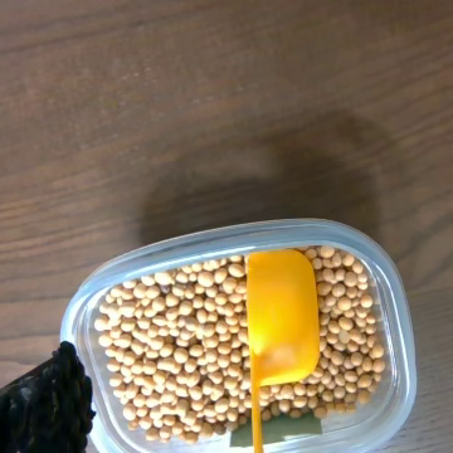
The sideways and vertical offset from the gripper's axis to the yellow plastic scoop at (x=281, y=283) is 2 mm right and 31 mm down.
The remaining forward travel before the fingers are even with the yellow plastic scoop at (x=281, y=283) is 86 mm.
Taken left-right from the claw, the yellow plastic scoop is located 2 mm right.
